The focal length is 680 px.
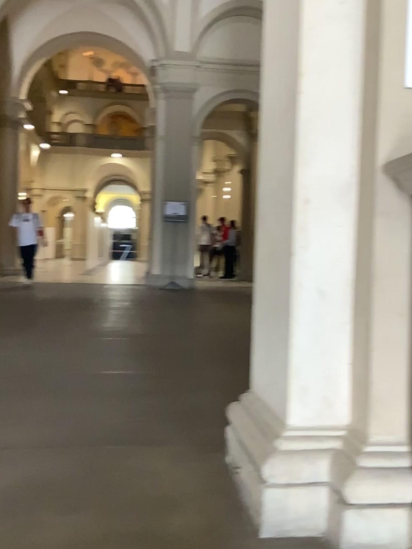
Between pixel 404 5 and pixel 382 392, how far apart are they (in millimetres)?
1049

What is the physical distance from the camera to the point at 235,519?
200cm

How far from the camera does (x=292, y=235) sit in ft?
6.37

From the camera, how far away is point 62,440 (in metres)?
2.71

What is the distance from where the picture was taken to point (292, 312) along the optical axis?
1940mm

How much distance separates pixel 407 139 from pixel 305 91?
32cm

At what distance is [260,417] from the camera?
2.19 metres

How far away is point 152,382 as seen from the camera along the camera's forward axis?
3.92 meters

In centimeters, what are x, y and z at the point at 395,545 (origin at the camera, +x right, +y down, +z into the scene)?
(47, 68, 173)

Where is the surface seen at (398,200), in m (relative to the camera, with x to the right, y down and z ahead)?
(0.52, -0.20, 1.83)

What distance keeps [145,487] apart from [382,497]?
0.79 meters

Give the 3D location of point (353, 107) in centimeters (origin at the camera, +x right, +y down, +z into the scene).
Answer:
(42, -48, 194)

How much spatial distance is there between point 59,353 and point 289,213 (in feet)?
10.2

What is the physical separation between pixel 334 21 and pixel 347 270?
712 millimetres

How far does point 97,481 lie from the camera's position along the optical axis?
225cm

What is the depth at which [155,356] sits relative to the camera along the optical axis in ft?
15.7

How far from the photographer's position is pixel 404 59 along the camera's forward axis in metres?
1.80
